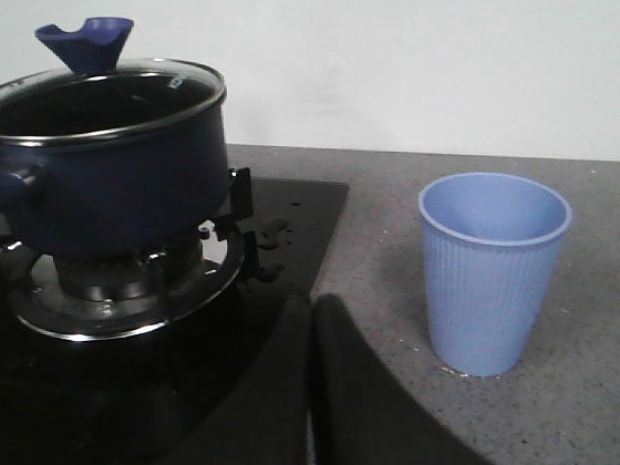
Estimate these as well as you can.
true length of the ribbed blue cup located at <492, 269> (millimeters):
121
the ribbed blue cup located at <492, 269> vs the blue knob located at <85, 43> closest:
ribbed blue cup
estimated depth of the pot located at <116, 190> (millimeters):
325
